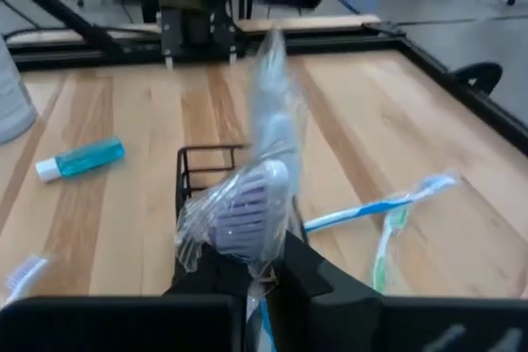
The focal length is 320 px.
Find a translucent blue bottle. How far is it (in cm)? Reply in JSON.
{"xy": [74, 161], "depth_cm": 33.9}
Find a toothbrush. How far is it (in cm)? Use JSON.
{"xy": [440, 181], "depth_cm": 30.7}
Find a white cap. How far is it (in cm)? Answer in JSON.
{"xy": [49, 172], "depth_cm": 33.2}
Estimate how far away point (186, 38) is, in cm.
52.8
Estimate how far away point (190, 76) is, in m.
0.503
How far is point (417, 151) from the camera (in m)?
0.383
